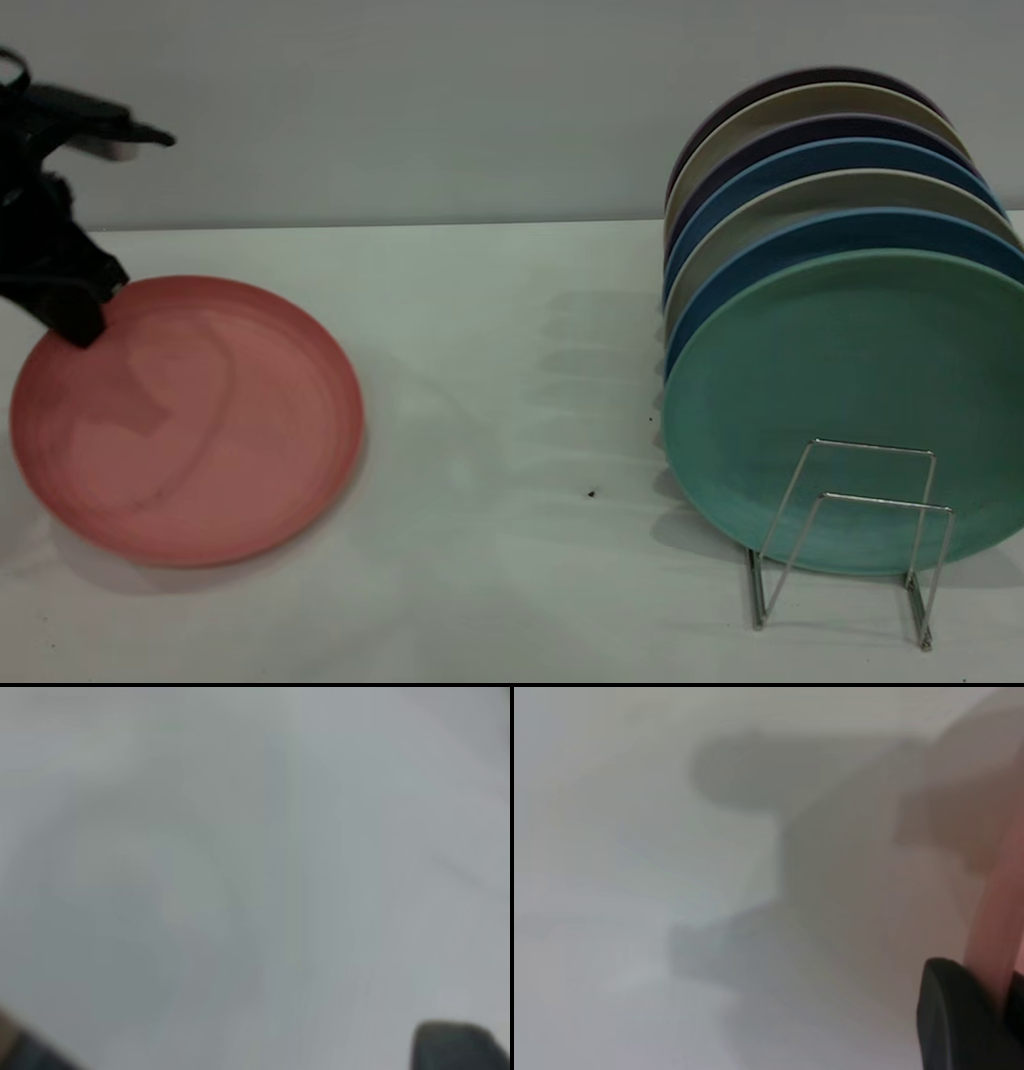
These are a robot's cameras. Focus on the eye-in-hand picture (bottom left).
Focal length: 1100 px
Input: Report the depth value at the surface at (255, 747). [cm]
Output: Around 47.0 cm
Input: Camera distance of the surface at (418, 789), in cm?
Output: Around 45.1 cm
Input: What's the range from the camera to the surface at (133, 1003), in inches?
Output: Around 17.7 in
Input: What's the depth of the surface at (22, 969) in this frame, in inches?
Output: Around 18.3 in
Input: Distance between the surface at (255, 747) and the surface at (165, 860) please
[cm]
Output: Around 6.1 cm
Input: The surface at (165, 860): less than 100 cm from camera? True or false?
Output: True
